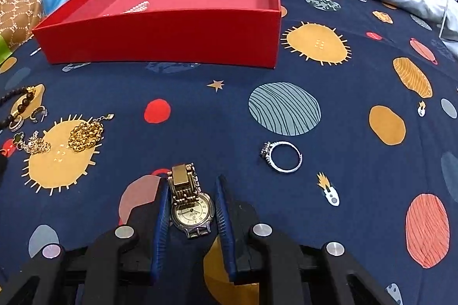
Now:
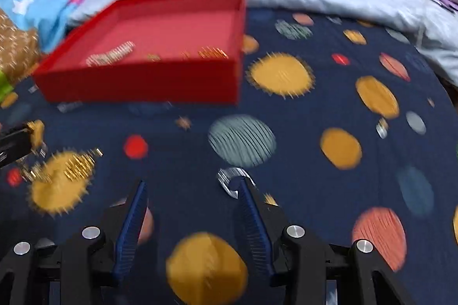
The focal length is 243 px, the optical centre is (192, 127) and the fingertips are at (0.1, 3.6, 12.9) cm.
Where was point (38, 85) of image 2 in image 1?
[41, 45]
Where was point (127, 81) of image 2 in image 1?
[148, 35]
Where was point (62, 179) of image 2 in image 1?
[65, 149]
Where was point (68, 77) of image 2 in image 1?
[76, 32]
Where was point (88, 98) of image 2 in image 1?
[98, 57]
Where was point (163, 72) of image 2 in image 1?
[190, 25]
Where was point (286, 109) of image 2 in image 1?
[328, 79]
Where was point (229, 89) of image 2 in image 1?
[267, 48]
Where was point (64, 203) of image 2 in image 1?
[66, 177]
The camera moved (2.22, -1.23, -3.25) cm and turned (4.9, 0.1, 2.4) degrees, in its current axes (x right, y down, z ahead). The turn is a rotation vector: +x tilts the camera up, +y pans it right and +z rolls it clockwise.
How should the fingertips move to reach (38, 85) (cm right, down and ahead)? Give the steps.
Match in image 1: (41, 45)
Lens distortion: too large to triangulate
Depth: about 25.1 cm
Right of the camera: about -18.9 cm
Down from the camera: about -5.1 cm
From the fingertips = (right, down, depth) - fingertips = (-18.9, -5.1, 25.1) - (0.1, 3.6, 12.9) = (-19.0, -8.7, 12.2) cm
Between the fingers? no
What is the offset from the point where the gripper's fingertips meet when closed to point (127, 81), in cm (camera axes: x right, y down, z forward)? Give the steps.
Match in image 1: (148, 35)
Lens distortion: too large to triangulate
Depth: about 21.8 cm
Right of the camera: about -6.1 cm
Down from the camera: about -4.2 cm
From the fingertips = (right, down, depth) - fingertips = (-6.1, -4.2, 21.8) - (0.1, 3.6, 12.9) = (-6.2, -7.8, 8.9) cm
Between the fingers? no
